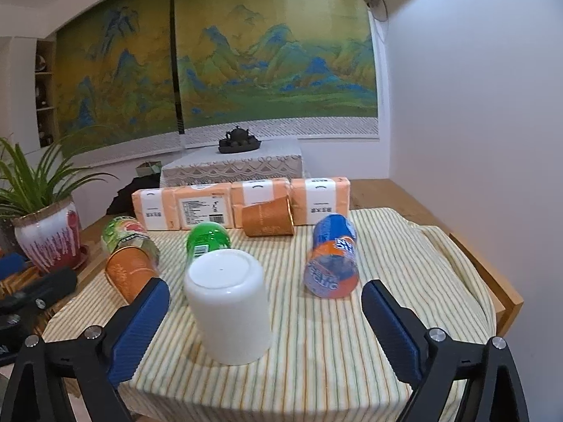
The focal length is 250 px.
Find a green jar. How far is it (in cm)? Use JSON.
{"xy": [206, 237], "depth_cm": 33.2}
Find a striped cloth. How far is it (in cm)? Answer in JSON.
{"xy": [324, 379], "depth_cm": 18.2}
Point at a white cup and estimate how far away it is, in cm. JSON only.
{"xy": [223, 281], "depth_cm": 18.9}
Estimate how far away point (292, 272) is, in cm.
34.6
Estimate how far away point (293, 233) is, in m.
0.450
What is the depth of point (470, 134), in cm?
72.2
